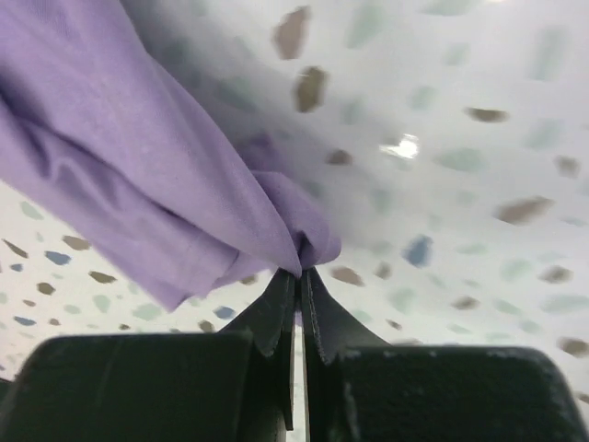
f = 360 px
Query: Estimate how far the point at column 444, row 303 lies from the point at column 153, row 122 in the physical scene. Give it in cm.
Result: Around 18.4cm
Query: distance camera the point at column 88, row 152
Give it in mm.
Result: Around 166mm
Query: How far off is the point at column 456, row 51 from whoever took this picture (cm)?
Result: Around 13.9cm
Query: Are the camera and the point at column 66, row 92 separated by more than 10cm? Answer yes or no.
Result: Yes
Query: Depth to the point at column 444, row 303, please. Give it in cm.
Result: Around 21.7cm
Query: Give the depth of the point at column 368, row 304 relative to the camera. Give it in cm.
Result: Around 22.7cm
